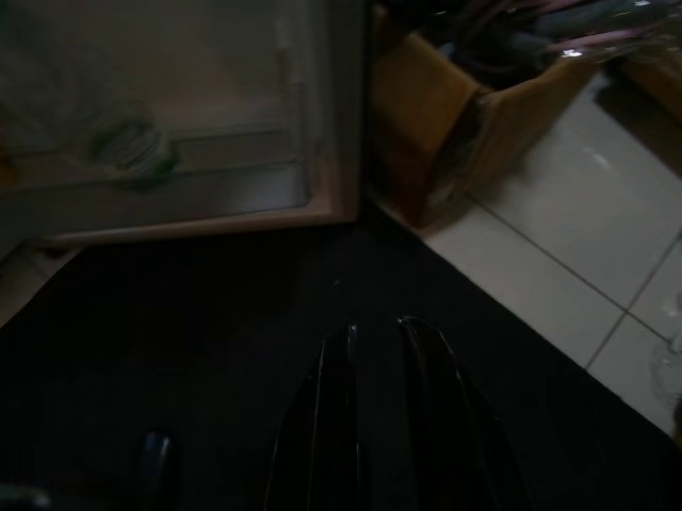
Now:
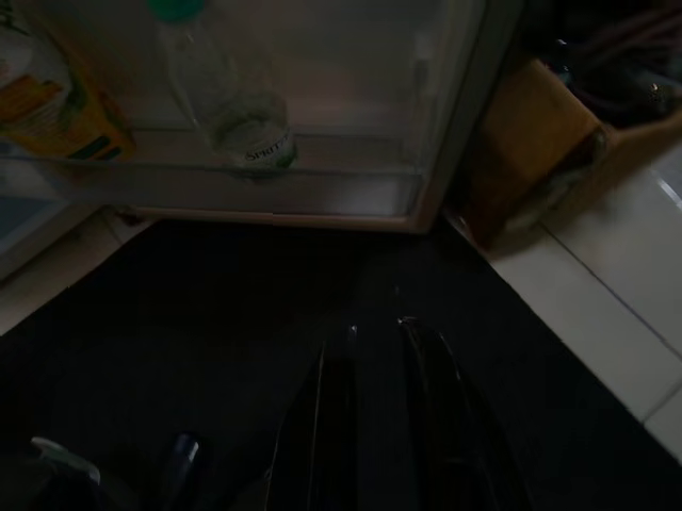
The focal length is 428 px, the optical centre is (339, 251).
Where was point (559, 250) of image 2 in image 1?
[489, 218]
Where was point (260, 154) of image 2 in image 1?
[131, 163]
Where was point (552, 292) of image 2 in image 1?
[487, 259]
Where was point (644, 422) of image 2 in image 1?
[587, 368]
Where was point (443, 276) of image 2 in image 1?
[380, 260]
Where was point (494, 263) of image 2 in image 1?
[428, 240]
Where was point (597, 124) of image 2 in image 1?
[476, 88]
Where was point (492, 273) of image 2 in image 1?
[427, 250]
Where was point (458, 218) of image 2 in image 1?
[387, 201]
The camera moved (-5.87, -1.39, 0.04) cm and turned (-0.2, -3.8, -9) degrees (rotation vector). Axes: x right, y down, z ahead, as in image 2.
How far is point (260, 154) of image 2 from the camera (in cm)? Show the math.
In image 1: (131, 163)
Lens distortion: small
With the camera's turn undone = (131, 163) rotated by (0.2, 3.8, 9) degrees = (181, 136)
Shift in x = 181 - 260 = -79 px
Pixels from centre = 181 - 339 = -158 px
Depth = (focal length * move right - pixels from centre * move ahead) / shift = (428 * (-5.87) - (-158) * 0.04) / (-79) = (-2512.36 - (-6.32)) / (-79) = -2506.04 / (-79) = 31.7 cm
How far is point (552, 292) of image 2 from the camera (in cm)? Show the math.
In image 1: (487, 259)
Lens distortion: small
With the camera's turn undone = (487, 259) rotated by (0.2, 3.8, 9) degrees = (516, 284)
Shift in x = 516 - 552 = -36 px
Pixels from centre = 516 - 339 = 177 px
Depth = (focal length * move right - pixels from centre * move ahead) / shift = (428 * (-5.87) - 177 * 0.04) / (-36) = (-2512.36 - 7.08) / (-36) = -2519.44 / (-36) = 70.0 cm
